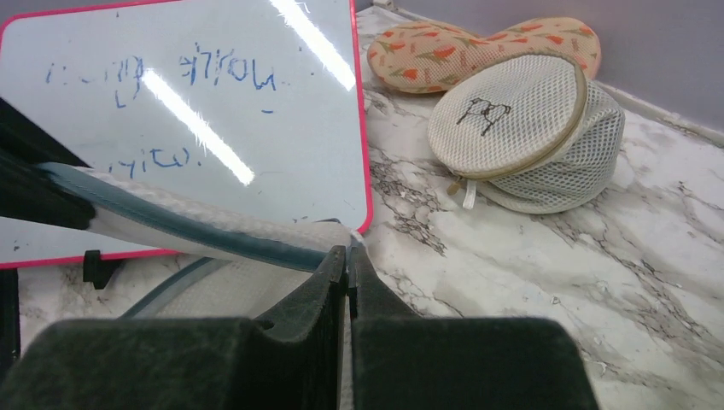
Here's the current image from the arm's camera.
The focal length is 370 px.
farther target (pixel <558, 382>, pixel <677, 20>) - Pixel <677, 20>.
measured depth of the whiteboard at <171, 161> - 38.2 cm.
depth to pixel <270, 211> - 36.6 cm.
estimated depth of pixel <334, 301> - 8.9 cm.
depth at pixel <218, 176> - 37.6 cm.
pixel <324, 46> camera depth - 40.2 cm.
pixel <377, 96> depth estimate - 54.9 cm.
